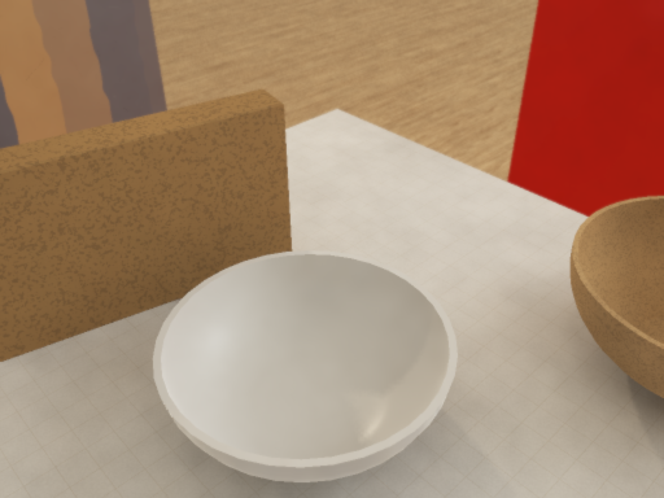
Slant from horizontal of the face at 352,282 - 66 deg
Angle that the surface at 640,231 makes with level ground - 69 deg
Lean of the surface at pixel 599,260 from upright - 30 deg
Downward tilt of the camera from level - 36 deg
